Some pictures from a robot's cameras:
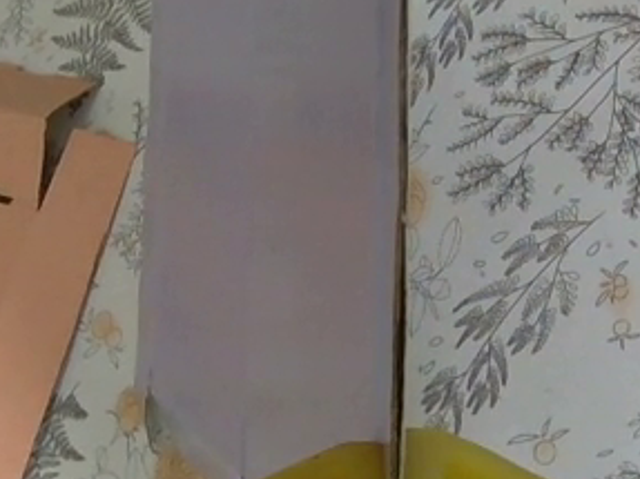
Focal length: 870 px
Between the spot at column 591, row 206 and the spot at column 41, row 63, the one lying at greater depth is the spot at column 41, row 63.
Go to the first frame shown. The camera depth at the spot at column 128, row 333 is 16.4 inches.
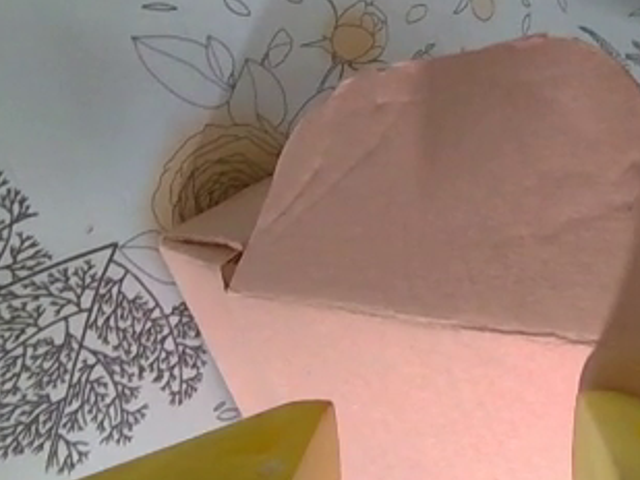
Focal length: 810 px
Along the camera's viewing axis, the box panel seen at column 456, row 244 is 4.0 inches out.
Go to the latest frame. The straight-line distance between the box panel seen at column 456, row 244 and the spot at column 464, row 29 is 5.8 inches.
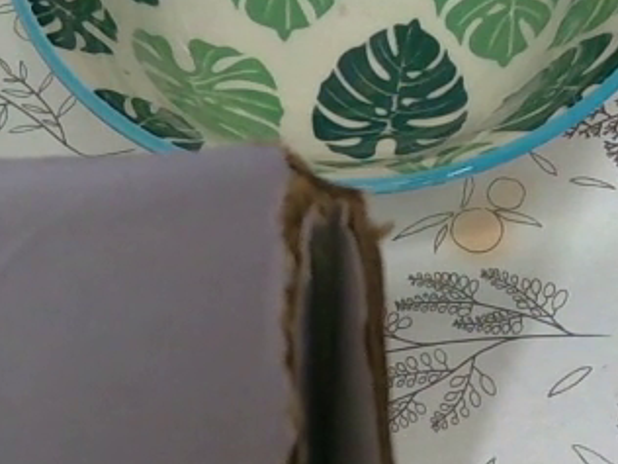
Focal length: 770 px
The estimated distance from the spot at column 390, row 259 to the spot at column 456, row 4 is 2.3 inches.
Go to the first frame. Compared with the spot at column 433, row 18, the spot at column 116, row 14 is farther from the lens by 3.6 inches.
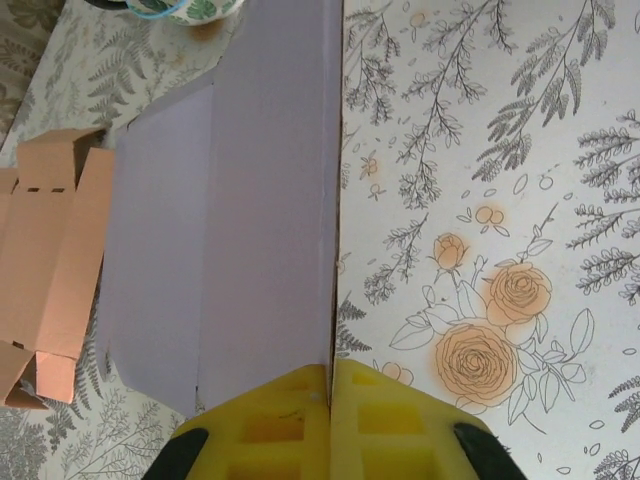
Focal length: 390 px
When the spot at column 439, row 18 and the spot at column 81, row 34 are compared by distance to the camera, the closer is the spot at column 439, row 18.
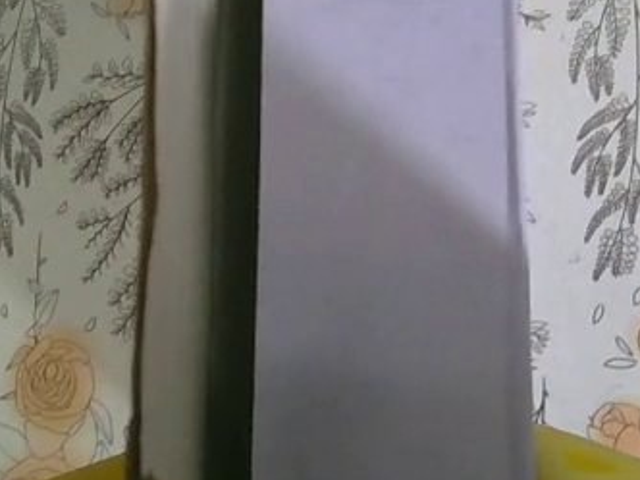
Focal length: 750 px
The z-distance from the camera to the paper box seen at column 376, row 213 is 3.0 inches.
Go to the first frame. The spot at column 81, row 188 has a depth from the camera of 17.2 inches.
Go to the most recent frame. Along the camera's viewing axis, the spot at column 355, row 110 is 3.1 inches out.
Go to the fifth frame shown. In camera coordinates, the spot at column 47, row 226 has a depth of 9.3 inches.
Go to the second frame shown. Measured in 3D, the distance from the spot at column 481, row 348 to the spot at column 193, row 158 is 4.4 inches.
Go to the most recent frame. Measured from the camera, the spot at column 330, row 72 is 3.1 inches away.
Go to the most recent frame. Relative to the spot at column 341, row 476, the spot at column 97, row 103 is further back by 6.5 inches.
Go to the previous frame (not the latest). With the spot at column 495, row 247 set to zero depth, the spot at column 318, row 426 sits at -5.3 inches.
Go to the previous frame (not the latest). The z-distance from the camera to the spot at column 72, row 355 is 13.1 inches.
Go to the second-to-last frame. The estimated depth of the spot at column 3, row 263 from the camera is 15.4 inches.
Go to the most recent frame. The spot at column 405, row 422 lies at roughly 2.9 inches from the camera.
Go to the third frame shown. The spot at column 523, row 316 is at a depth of 6.5 inches.
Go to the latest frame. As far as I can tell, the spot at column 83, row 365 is 8.9 inches from the camera.
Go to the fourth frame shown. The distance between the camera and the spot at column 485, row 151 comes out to 8.2 inches.
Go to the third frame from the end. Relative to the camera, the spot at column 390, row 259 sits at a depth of 6.7 inches.
